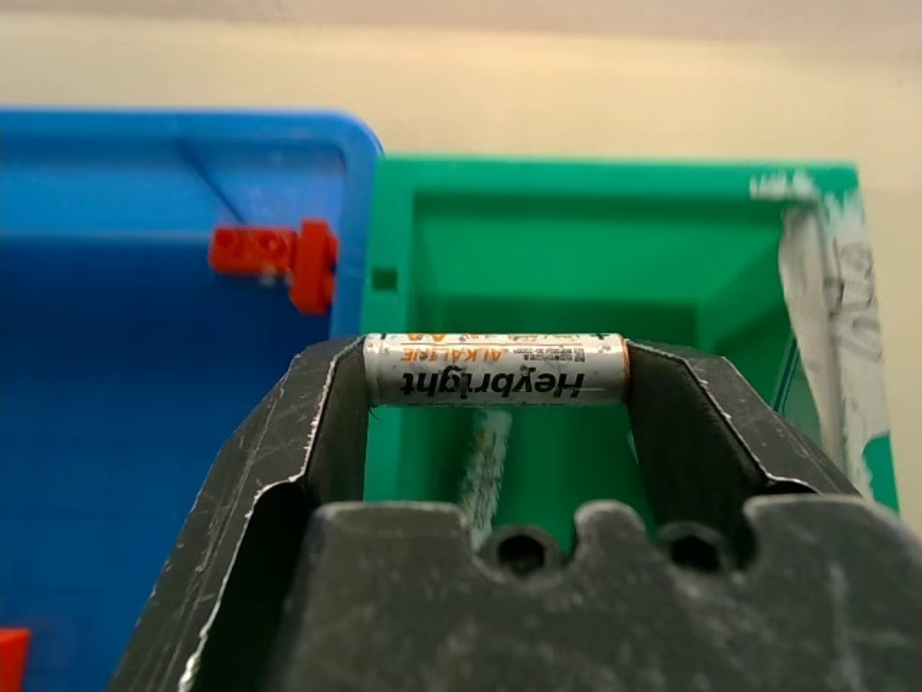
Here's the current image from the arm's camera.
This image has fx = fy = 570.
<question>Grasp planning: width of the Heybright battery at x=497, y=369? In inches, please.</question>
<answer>0.5 inches</answer>
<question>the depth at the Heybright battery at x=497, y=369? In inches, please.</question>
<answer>3.9 inches</answer>
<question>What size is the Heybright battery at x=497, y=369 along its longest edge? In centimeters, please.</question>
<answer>4.6 centimeters</answer>
